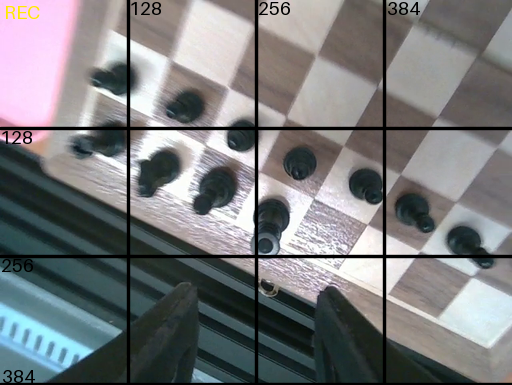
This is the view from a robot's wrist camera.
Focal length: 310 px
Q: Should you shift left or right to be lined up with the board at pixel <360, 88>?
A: right
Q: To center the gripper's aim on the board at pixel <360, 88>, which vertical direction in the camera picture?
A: up
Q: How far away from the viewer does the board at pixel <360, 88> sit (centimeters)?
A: about 14.1 cm
